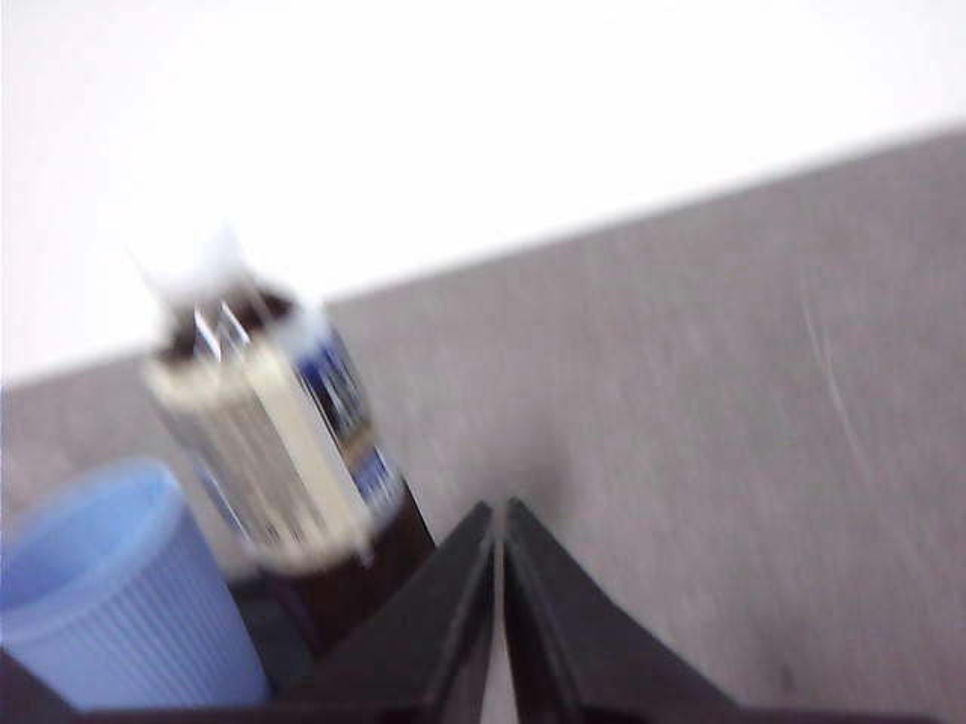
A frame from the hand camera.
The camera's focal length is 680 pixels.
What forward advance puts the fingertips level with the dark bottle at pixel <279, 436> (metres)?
~0.087 metres.
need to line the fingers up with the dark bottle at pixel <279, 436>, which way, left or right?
Left.
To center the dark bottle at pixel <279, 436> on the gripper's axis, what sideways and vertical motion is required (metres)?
0.068 metres left, then 0.028 metres down.
